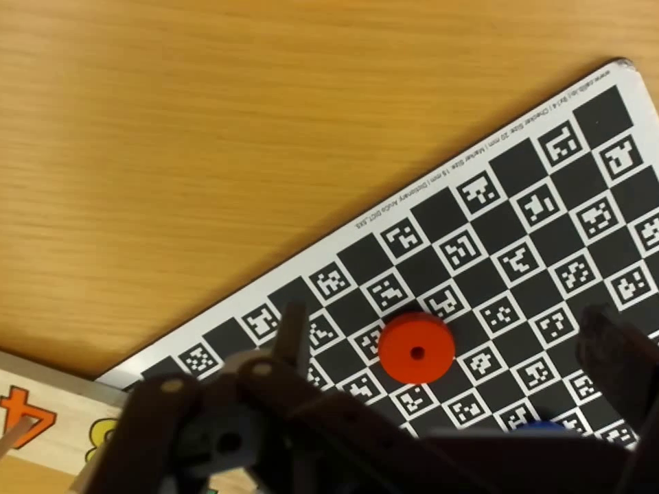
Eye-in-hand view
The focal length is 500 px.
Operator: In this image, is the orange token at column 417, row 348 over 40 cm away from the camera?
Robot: No.
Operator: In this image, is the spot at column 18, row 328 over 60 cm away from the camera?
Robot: No.
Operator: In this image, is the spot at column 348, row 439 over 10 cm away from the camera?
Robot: No.
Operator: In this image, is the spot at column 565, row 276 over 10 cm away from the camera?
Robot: Yes.
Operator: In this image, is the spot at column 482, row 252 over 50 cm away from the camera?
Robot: No.
